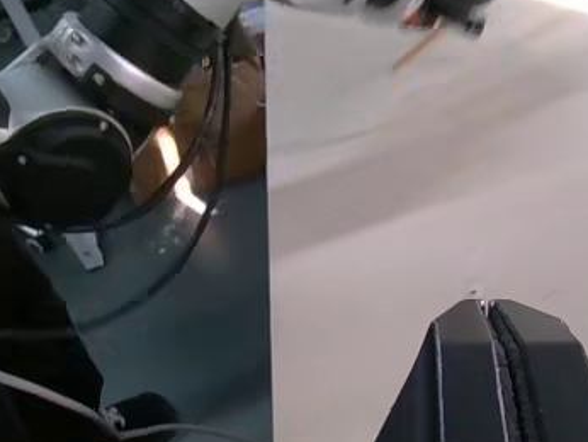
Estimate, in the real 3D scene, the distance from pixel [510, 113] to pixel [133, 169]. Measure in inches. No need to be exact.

10 in or so.

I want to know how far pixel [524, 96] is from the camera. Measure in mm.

That's 462 mm.

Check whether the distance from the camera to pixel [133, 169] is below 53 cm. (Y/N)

Y

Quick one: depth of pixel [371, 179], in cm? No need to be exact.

It's about 43 cm away.

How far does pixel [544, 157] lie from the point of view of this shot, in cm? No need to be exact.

Roughly 41 cm.

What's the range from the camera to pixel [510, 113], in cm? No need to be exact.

Around 45 cm.

